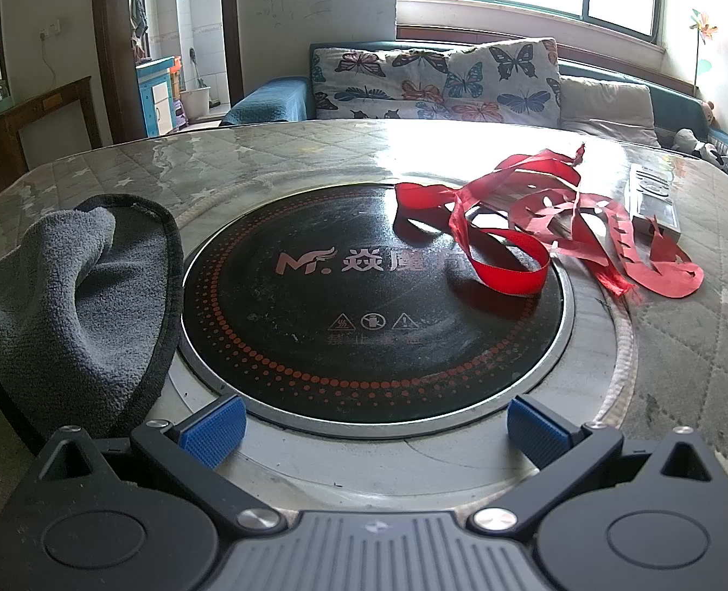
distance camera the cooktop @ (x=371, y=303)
21.8 cm

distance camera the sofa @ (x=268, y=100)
130.3 cm

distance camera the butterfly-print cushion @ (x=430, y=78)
164.2 cm

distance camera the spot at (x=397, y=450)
14.9 cm

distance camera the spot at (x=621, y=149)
47.4 cm

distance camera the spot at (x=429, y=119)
167.9 cm

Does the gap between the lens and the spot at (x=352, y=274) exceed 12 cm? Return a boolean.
true

